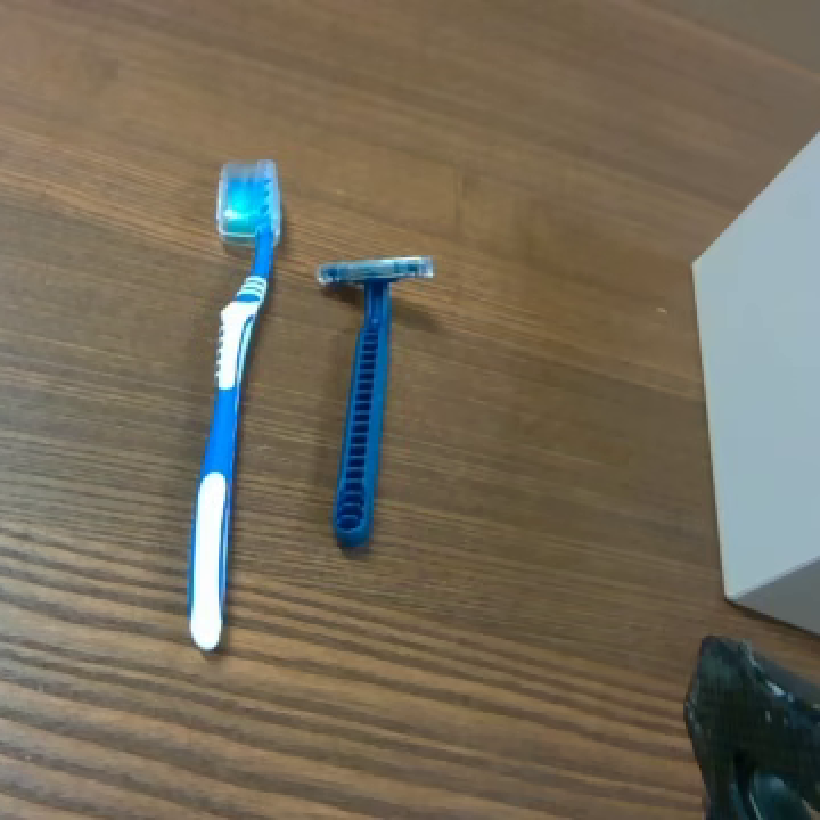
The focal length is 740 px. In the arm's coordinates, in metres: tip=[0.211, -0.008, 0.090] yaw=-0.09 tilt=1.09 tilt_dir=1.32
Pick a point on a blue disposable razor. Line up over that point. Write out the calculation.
Blue disposable razor: at (361, 399)
Going straight down, the gripper lands at: (206, 789)
Error right in the picture ≈ 0.038 m
Error up in the picture ≈ 0.121 m
Picture right, in the arm's axes = (cos(yaw), sin(yaw)) = (cos(-0.09), sin(-0.09)) = (0.996, -0.090)
Picture up, in the arm's axes = (-sin(yaw), cos(yaw)) = (0.090, 0.996)
Move = error right * picture right + error up * picture up = 0.038 * (0.996, -0.090) + 0.121 * (0.090, 0.996) = (0.049, 0.117) m
Target = tip + move = (0.211, -0.008) + (0.049, 0.117) = (0.260, 0.109) m
Distance to move = sqrt(0.049^2 + 0.117^2) = 0.127 m
Lined up before moving (within 0.02 m)? 0.127 >= 0.02, so no
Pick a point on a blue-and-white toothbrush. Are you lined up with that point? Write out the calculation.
Blue-and-white toothbrush: at (217, 433)
Going straight down, the gripper lands at: (206, 789)
Error right in the picture ≈ -0.009 m
Error up in the picture ≈ 0.097 m
Picture right, in the arm's axes = (cos(yaw), sin(yaw)) = (cos(-0.09), sin(-0.09)) = (0.996, -0.090)
Picture up, in the arm's axes = (-sin(yaw), cos(yaw)) = (0.090, 0.996)
Move = error right * picture right + error up * picture up = -0.009 * (0.996, -0.090) + 0.097 * (0.090, 0.996) = (0.000, 0.097) m
Target = tip + move = (0.211, -0.008) + (0.000, 0.097) = (0.211, 0.089) m
Distance to move = sqrt(0.000^2 + 0.097^2) = 0.097 m
Lined up (within 0.02 m)? 0.097 >= 0.02, so no
